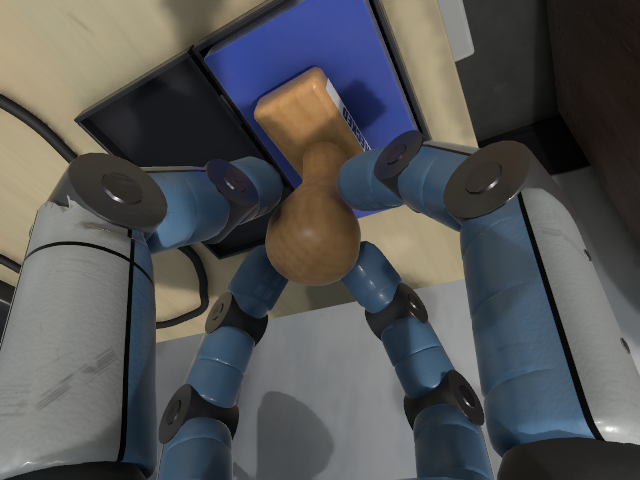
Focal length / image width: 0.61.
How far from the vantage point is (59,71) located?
178 millimetres

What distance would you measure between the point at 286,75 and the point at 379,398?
0.679 meters

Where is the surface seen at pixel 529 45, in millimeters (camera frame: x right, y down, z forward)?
(456, -423, 860)

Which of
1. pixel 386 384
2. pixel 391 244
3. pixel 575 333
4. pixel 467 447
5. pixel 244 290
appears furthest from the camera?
pixel 386 384

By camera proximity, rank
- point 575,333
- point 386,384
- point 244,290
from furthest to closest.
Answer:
point 386,384, point 244,290, point 575,333

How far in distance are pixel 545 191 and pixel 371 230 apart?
0.168 meters

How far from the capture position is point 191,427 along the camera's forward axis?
111 millimetres

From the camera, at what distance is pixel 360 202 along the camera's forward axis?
0.390 ft

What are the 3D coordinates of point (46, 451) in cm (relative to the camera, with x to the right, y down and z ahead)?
(-2.8, 2.2, 4.1)

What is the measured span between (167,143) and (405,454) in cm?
63.1

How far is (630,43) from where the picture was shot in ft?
1.598

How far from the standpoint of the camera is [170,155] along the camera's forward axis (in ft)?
0.667

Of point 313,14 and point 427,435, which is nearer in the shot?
point 427,435

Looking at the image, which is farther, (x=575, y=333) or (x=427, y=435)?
(x=427, y=435)

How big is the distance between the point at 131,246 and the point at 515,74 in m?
1.044

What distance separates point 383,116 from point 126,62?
0.114 meters

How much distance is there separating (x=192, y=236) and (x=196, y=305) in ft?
0.796

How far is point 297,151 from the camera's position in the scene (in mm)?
160

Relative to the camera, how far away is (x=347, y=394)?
75.6 cm

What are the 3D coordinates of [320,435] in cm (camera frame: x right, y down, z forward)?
(0.1, 36.1, 72.9)

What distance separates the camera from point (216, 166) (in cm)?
10.0

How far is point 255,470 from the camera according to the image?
74.6cm

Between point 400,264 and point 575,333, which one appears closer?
point 575,333
